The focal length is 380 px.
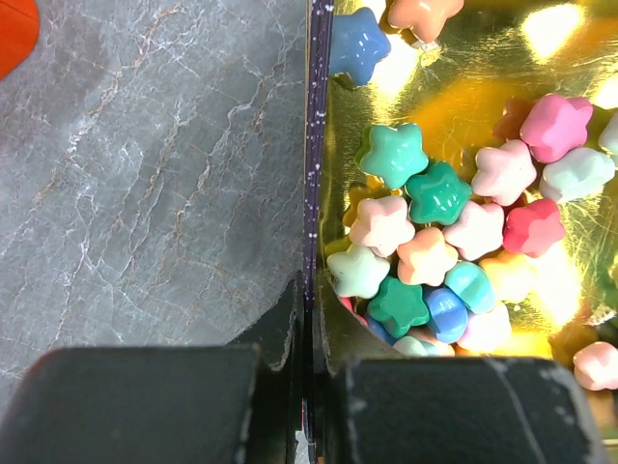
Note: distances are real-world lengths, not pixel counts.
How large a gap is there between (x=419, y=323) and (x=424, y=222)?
39 mm

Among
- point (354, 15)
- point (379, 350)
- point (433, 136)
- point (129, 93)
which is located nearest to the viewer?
point (379, 350)

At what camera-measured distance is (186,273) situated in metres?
0.19

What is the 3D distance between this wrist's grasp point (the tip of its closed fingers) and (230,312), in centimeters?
6.3

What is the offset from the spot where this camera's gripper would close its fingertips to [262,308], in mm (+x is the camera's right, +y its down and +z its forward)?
(-25, 20, 42)

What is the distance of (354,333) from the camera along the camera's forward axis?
0.285 feet

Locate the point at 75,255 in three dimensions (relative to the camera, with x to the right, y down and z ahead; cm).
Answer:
(-12.0, 1.1, 18.9)

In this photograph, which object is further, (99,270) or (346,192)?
(99,270)

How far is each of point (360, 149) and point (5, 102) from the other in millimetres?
171

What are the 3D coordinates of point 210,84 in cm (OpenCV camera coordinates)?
(-4.9, -7.0, 17.6)

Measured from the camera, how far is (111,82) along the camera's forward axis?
177 mm

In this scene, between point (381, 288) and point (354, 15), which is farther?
point (381, 288)

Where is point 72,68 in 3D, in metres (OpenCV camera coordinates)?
(-0.114, -0.078, 0.176)

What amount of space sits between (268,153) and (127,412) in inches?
6.24

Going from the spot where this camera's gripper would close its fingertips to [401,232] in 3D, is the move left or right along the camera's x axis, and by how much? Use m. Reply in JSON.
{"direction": "right", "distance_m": 0.033}

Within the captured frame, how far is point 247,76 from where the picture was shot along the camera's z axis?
0.17 metres

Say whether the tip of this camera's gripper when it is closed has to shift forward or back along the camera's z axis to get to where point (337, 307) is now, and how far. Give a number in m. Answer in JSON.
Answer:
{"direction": "back", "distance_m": 0.044}

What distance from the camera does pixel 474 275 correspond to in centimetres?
14.5

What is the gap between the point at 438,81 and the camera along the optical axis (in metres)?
0.14

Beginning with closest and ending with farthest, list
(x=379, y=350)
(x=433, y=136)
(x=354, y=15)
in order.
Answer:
(x=379, y=350)
(x=354, y=15)
(x=433, y=136)

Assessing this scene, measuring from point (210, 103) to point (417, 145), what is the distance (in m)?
0.10

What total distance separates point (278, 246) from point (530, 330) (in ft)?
0.40

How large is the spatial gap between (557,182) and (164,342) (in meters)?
0.19

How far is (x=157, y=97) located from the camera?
0.582 feet

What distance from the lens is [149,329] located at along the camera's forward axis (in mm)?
194

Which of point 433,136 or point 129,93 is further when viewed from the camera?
point 129,93

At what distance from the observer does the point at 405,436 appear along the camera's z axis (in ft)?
0.10
